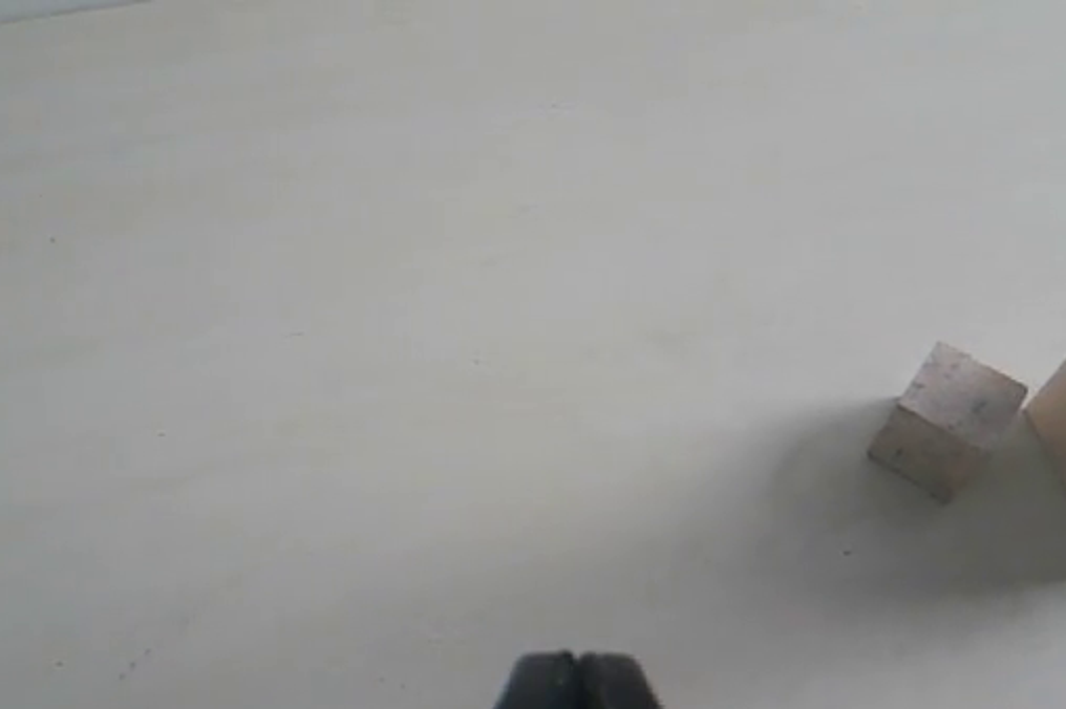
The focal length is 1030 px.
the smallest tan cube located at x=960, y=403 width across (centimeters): 3.8
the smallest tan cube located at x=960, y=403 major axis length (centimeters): 5.3
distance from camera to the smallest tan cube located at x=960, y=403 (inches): 15.7
